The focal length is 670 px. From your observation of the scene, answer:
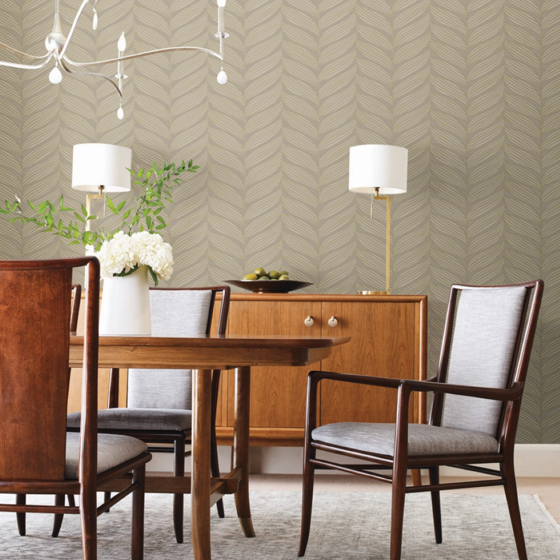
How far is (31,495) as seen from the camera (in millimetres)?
3025

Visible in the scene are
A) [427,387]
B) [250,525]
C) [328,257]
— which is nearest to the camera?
[427,387]

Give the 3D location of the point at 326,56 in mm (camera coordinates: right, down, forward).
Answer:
(275, -1319, 3930)

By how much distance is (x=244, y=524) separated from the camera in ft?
7.81

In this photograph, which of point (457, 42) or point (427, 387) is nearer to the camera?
point (427, 387)

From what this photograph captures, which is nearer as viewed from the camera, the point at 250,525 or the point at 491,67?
the point at 250,525

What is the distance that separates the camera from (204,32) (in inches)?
157

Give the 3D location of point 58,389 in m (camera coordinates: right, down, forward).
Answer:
(-0.50, 0.25, 1.49)

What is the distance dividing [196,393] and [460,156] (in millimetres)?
2565

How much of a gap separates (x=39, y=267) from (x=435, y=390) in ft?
3.52

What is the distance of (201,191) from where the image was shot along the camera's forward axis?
12.9ft

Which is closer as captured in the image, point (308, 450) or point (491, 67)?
point (308, 450)

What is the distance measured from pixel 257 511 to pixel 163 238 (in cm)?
176

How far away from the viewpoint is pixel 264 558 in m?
2.17

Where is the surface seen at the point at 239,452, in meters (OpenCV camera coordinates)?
(-0.14, 0.61, 2.34)

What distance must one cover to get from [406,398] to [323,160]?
2303 mm

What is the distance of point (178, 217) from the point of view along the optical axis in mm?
3908

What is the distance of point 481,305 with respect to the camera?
227 centimetres

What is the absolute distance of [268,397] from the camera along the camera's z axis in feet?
10.9

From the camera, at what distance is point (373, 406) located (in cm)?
330

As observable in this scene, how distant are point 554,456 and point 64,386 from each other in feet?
9.92

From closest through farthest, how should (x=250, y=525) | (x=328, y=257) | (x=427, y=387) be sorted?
(x=427, y=387)
(x=250, y=525)
(x=328, y=257)

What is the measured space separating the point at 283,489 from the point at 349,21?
2667 mm
